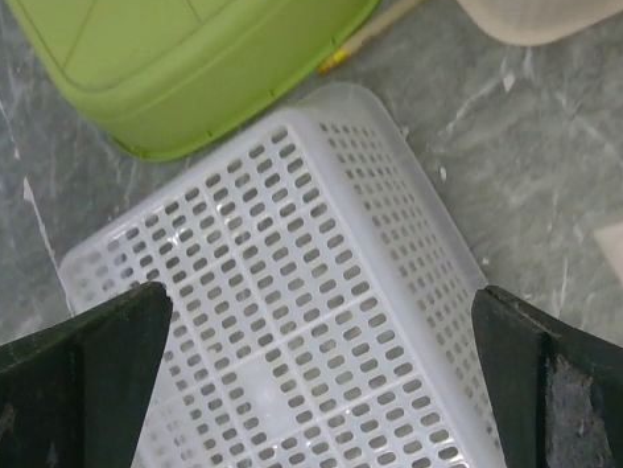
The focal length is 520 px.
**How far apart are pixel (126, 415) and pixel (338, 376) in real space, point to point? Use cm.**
That's roughly 17.5 cm.

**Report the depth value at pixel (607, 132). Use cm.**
Depth: 32.7 cm.

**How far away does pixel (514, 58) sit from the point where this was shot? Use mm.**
The depth is 345 mm.

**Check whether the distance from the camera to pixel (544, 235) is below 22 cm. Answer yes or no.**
no

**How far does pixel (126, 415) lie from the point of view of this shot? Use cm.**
Approximately 12.0 cm.

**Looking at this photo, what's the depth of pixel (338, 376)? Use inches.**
It's roughly 11.1 in from the lens.

